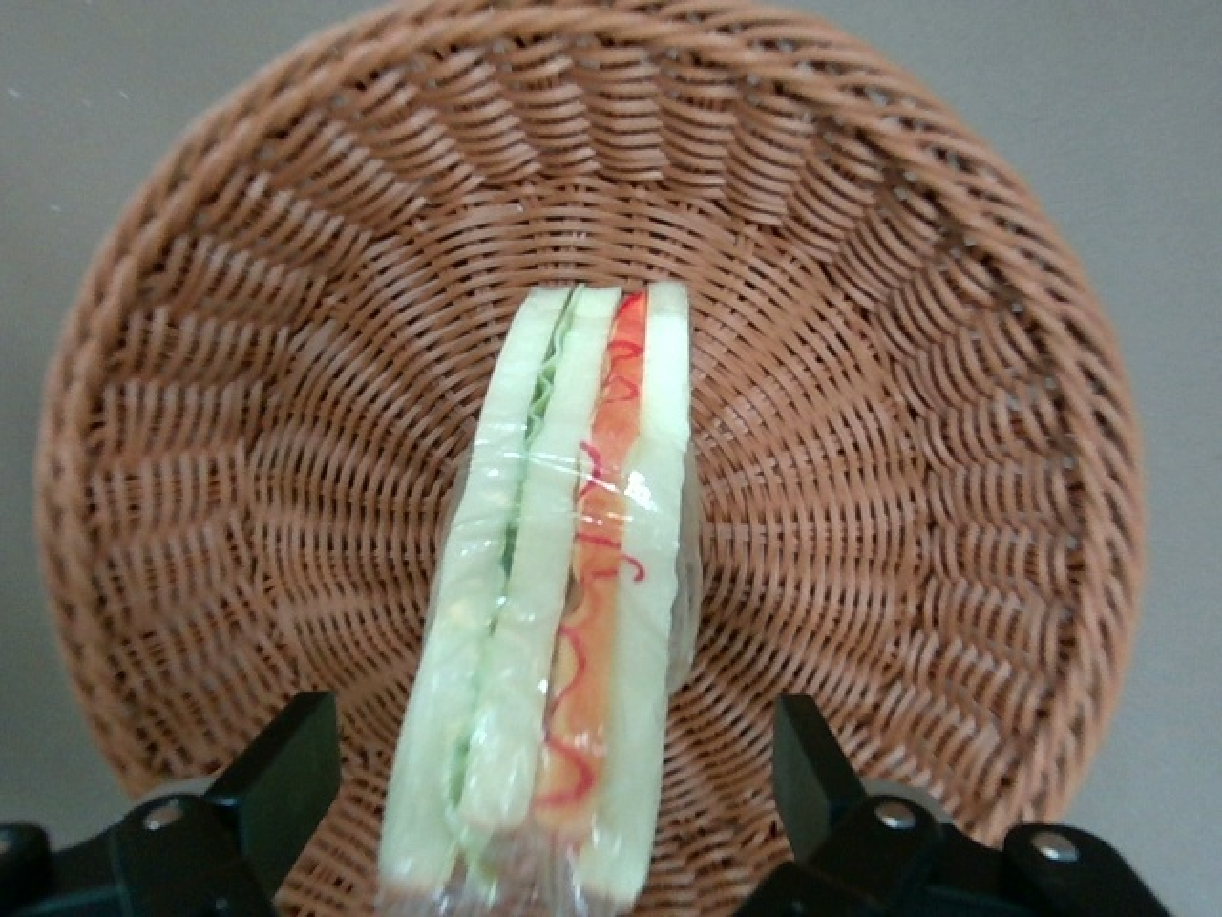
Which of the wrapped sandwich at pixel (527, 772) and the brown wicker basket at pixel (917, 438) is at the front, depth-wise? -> wrapped sandwich
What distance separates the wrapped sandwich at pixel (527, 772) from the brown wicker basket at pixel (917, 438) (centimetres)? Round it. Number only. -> 16
